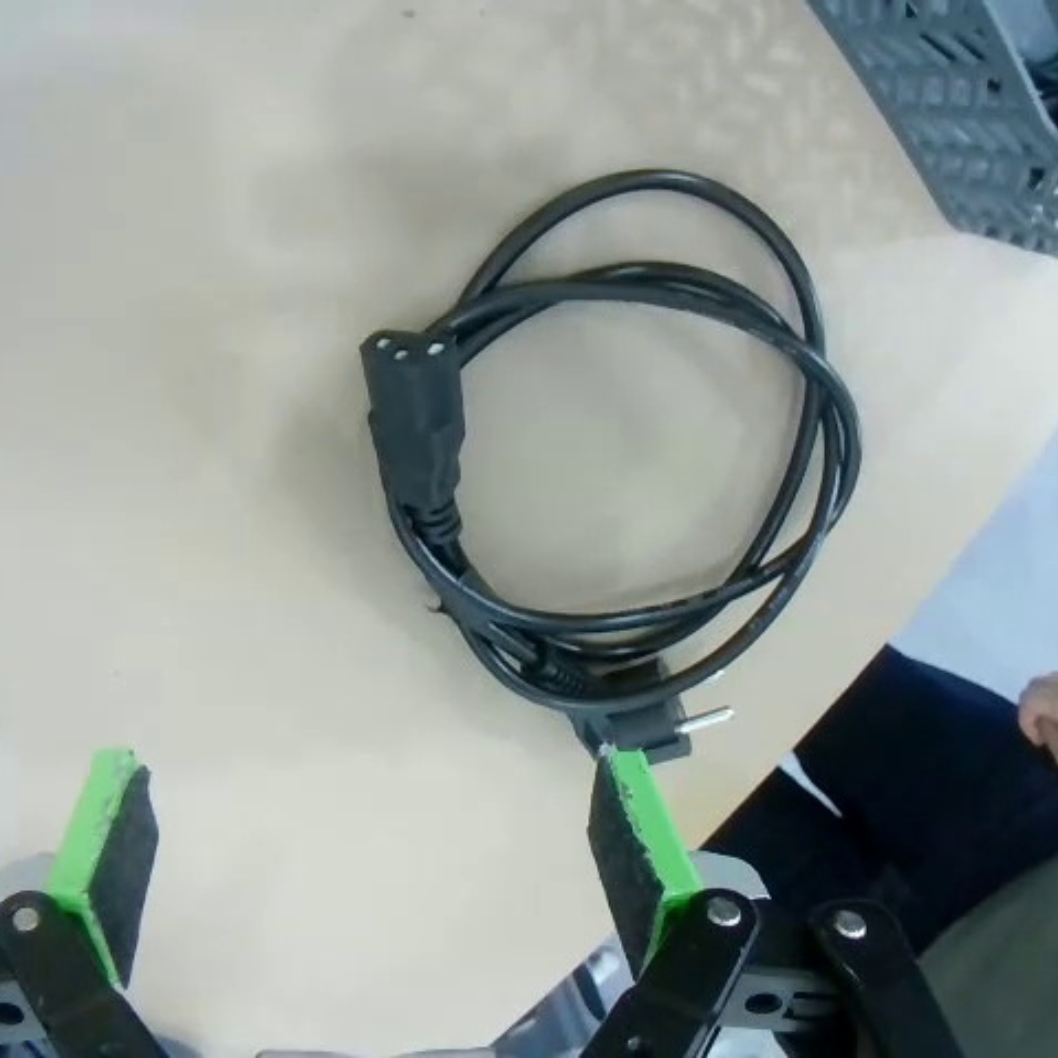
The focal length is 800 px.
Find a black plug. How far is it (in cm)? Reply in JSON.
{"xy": [411, 369], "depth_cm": 17.7}
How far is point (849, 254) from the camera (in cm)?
25.7
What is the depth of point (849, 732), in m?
0.703
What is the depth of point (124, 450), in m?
0.188
